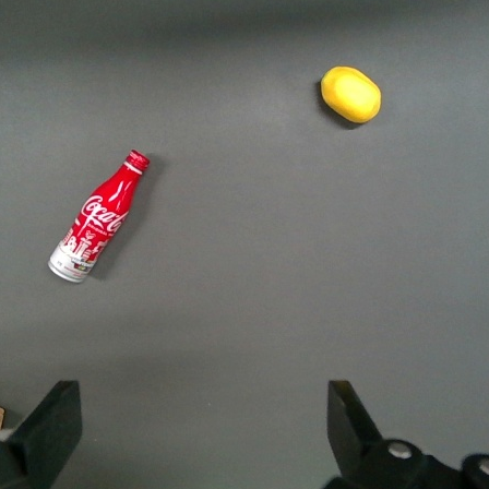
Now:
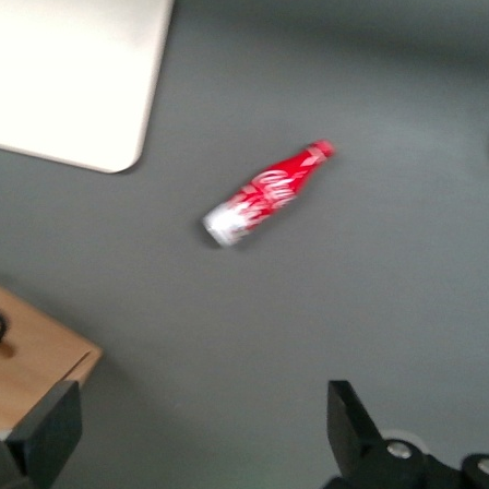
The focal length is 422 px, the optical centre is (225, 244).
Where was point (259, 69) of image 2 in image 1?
[58, 97]
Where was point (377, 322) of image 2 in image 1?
[257, 309]
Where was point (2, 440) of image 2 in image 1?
on the gripper
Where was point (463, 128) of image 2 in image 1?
[280, 92]
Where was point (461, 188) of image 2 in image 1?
[298, 153]
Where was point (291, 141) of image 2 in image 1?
[113, 158]
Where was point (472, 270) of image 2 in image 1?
[336, 231]
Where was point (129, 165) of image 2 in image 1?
out of view
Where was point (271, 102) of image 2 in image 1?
[80, 126]
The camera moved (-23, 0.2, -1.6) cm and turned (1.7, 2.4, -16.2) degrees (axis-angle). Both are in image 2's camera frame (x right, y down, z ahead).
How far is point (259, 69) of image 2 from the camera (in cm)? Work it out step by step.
Match in image 1: (58, 97)
Lens distortion: small
Without the rotation = (58, 97) rotated by (-1.7, -2.4, 16.2) degrees = (86, 65)
Parallax in x = 86 - 259 = -173 px
Pixels from centre = 86 - 225 = -139 px
Depth = (focal length × move right - pixels from centre × move ahead) / parallax = (422 × (-23) - (-139) × (-1.6)) / (-173) = (-9706 - 222.4) / (-173) = -9928.4 / (-173) = 57.4 cm
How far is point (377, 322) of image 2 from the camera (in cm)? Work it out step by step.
Match in image 1: (257, 309)
Lens distortion: small
Without the rotation = (257, 309) rotated by (-1.7, -2.4, 16.2) degrees = (218, 326)
Parallax in x = 218 - 377 = -159 px
Pixels from centre = 218 - 225 = -7 px
Depth = (focal length × move right - pixels from centre × move ahead) / parallax = (422 × (-23) - (-7) × (-1.6)) / (-159) = (-9706 - 11.2) / (-159) = -9717.2 / (-159) = 61.1 cm
